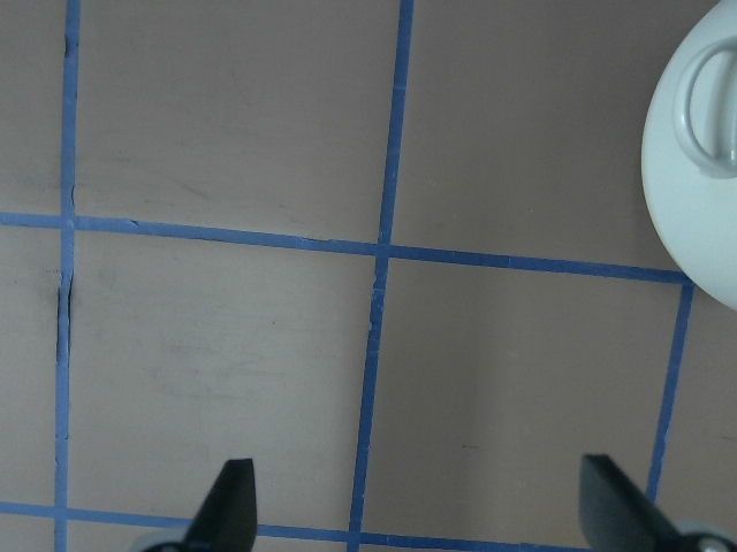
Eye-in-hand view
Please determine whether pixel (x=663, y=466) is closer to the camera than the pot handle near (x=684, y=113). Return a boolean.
false

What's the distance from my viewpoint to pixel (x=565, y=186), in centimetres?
I'd say 40.3 centimetres.

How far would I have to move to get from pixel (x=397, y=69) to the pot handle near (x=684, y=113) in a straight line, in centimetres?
The distance is about 19.5 centimetres.

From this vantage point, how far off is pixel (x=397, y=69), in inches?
It's 15.4 inches away.

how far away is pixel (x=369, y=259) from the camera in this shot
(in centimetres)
Around 40.9 centimetres.

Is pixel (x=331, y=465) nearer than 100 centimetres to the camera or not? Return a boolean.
true

